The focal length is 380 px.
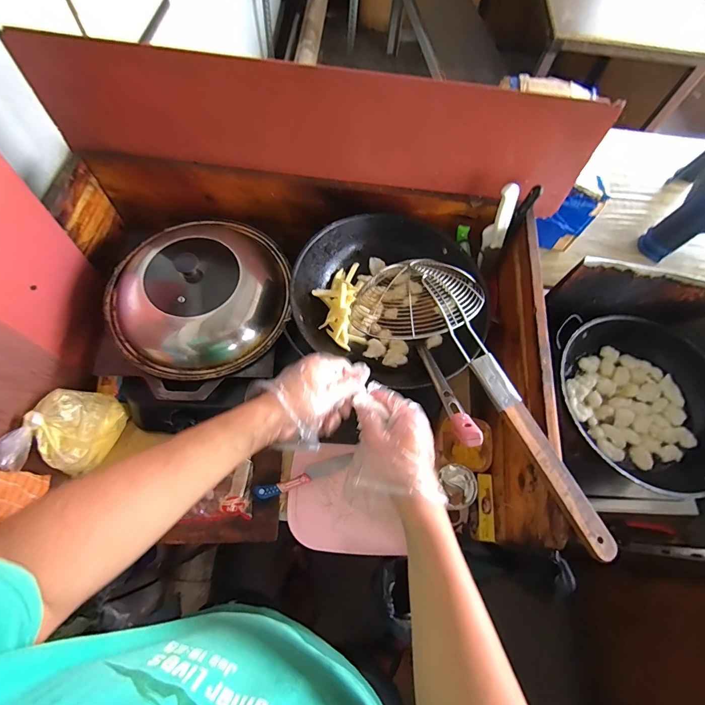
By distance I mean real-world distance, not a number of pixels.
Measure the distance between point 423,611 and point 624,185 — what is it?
1310 millimetres

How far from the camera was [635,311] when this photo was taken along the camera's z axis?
0.720 m

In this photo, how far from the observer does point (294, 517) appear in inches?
27.88

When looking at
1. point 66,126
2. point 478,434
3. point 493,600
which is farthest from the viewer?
point 493,600

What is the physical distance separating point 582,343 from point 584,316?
53 mm

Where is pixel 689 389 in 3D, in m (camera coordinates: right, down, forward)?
(0.631, 0.069, 0.713)

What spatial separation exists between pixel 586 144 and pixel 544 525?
0.585 m

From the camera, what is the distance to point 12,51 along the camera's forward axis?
1.834 feet

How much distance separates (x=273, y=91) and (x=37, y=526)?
632 millimetres

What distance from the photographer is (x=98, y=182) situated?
73.8 cm

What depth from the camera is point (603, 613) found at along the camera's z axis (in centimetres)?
116.0

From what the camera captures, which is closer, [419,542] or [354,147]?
[419,542]

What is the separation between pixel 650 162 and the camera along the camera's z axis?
3.936 ft

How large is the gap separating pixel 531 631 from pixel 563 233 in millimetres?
1381

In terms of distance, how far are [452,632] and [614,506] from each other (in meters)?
0.574

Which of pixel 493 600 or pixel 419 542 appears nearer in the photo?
pixel 419 542

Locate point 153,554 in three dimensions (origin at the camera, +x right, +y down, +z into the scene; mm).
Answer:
(-580, 587, 1116)

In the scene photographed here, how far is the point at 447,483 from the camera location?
25.82 inches

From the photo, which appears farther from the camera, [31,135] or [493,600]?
[493,600]

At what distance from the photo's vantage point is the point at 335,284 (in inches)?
28.30

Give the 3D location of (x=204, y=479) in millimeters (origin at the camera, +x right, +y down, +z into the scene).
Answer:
(-149, 127, 385)

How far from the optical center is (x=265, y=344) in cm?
67.0

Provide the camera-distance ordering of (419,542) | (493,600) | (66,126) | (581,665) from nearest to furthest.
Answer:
(419,542) → (66,126) → (581,665) → (493,600)
